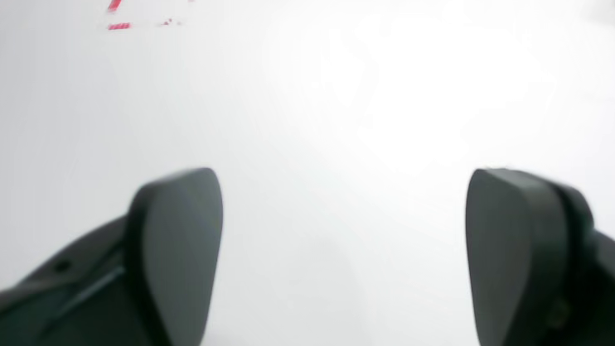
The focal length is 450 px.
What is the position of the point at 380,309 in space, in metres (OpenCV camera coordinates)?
(0.034, 0.063, 0.200)

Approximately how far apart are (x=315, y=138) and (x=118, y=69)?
184 mm

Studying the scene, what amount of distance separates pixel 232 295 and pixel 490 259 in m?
0.164

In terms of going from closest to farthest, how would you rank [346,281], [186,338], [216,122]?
[186,338]
[346,281]
[216,122]

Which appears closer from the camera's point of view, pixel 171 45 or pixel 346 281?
pixel 346 281

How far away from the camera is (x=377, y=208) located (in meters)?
0.235

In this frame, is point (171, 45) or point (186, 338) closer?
point (186, 338)

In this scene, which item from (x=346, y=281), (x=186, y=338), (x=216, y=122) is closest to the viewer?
(x=186, y=338)

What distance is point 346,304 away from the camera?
0.678 ft

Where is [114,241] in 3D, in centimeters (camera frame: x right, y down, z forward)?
(-3.4, 1.2, 8.3)

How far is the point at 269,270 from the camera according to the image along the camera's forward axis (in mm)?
229

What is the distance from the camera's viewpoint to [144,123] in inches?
12.74

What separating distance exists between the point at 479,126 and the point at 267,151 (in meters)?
0.125

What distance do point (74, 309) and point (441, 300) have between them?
161 millimetres

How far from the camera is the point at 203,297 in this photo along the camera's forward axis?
0.102 meters

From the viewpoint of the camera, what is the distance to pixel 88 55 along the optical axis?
1.301 ft

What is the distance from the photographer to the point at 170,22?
1.292ft

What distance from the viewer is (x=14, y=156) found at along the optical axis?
1.119ft

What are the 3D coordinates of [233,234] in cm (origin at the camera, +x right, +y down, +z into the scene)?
(-4.0, 3.4, 24.9)

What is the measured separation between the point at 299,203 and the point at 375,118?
71 mm

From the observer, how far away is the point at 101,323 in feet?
0.251

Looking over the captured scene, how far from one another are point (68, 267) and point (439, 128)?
21.7 centimetres
